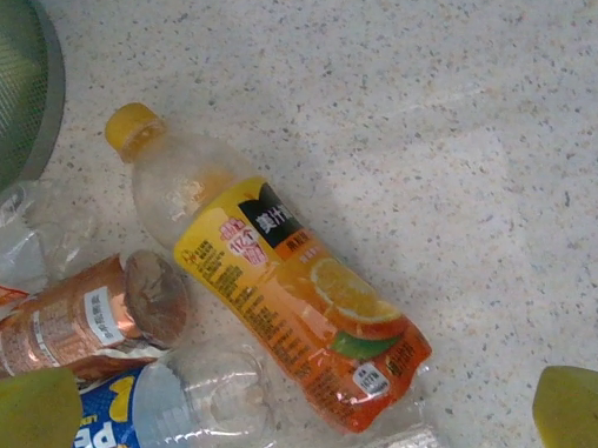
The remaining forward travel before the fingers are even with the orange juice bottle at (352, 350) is 86 mm.
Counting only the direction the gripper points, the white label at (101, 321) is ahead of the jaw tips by 106 mm.
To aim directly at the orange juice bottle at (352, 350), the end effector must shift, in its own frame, down.
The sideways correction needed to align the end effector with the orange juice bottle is 22 mm to the right.
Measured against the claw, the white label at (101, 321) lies left.
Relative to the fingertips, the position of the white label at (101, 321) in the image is higher.
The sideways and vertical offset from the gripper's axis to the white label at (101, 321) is 95 mm to the left and 68 mm down.
